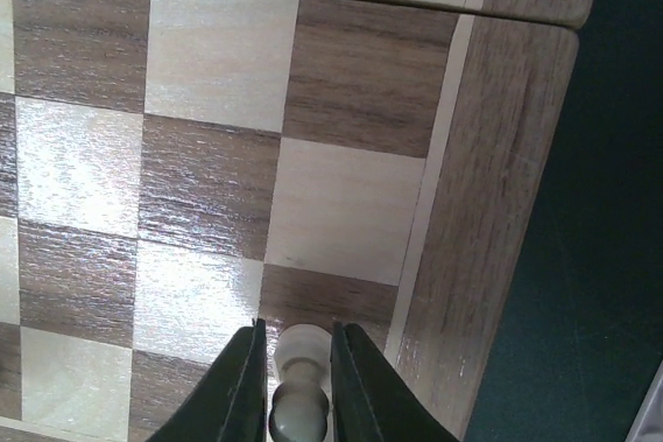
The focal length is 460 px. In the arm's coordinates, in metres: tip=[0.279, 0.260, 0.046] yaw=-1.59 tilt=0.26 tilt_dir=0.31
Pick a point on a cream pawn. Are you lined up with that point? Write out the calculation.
Cream pawn: at (301, 404)
Where the gripper would land: (298, 348)
Offset right in the image: about 0.001 m
Offset up in the image: about -0.004 m
Image right, in the arm's axes = (cos(yaw), sin(yaw)) = (cos(-1.59), sin(-1.59)) = (-0.019, -1.000)
Image up, in the arm's axes = (-sin(yaw), cos(yaw)) = (1.000, -0.019)
Move = offset right * image right + offset up * image up = 0.001 * (-0.019, -1.000) + (-0.004) * (1.000, -0.019) = (-0.004, -0.001) m
New position = tip + move = (0.279, 0.260) + (-0.004, -0.001) = (0.275, 0.259) m
Distance to move = sqrt((-0.004)^2 + (-0.001)^2) = 0.004 m
Lined up (within 0.02 m)? 0.004 < 0.02, so yes
